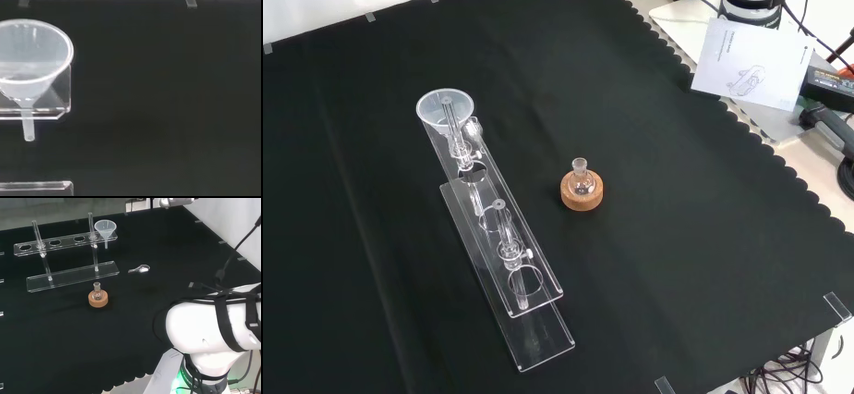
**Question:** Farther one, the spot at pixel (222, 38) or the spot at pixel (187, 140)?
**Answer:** The spot at pixel (222, 38).

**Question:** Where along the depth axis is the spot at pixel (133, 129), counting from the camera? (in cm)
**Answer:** About 73.4cm.

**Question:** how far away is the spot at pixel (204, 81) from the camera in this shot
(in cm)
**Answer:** About 83.6cm.

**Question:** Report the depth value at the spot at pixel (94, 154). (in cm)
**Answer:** About 69.1cm.

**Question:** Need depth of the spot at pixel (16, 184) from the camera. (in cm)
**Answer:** About 64.0cm.

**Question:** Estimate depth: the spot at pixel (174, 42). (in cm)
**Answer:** About 91.9cm.

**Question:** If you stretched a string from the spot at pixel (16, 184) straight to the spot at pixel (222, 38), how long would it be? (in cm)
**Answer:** About 46.5cm.

